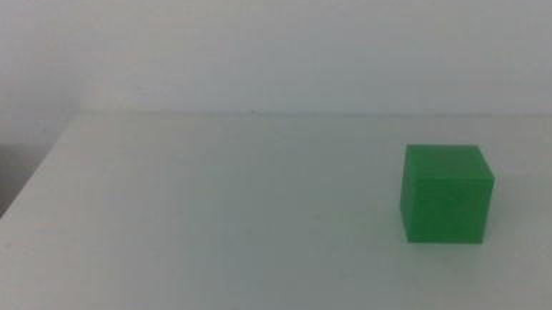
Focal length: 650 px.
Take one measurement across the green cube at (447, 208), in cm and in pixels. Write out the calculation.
Physical size ~ 7.3 cm
Opposite edges: (447, 145), (447, 243)
Apparent size = 243 - 145 = 98 px
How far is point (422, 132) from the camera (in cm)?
61.5
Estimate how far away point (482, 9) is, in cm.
58.2
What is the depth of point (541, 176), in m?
0.55
